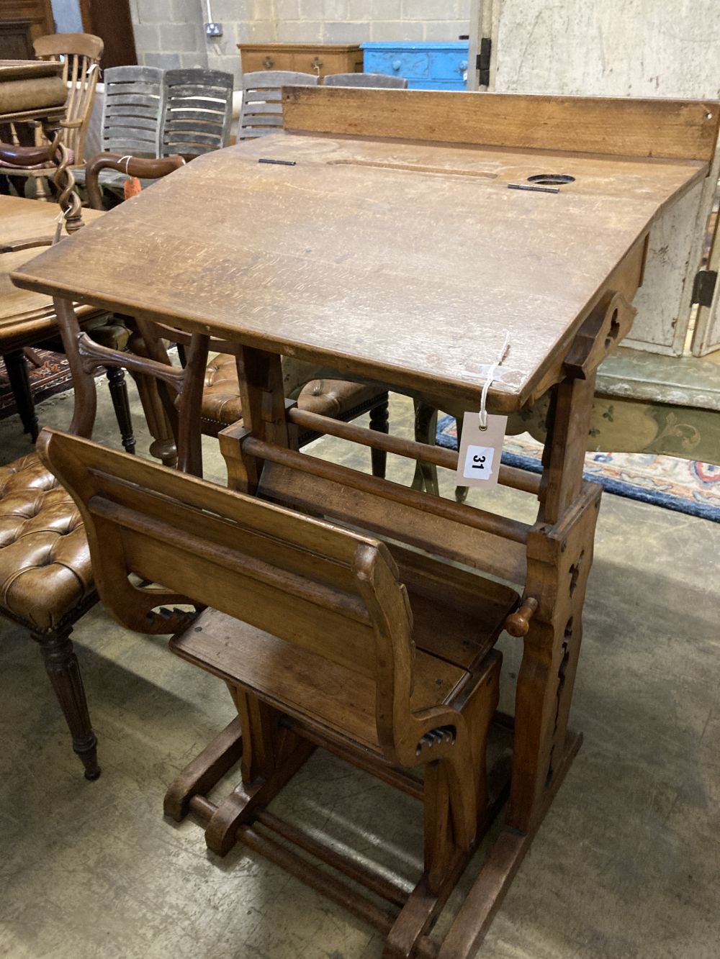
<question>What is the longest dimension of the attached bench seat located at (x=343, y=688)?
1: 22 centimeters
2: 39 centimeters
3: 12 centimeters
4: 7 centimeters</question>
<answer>2</answer>
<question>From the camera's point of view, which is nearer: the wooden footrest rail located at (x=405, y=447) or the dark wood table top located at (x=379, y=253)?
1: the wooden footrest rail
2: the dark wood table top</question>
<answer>2</answer>
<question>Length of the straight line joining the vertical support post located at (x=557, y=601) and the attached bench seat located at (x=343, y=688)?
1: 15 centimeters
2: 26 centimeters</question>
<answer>2</answer>
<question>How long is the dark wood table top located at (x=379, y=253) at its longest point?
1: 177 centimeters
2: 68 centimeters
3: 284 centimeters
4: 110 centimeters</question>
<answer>2</answer>
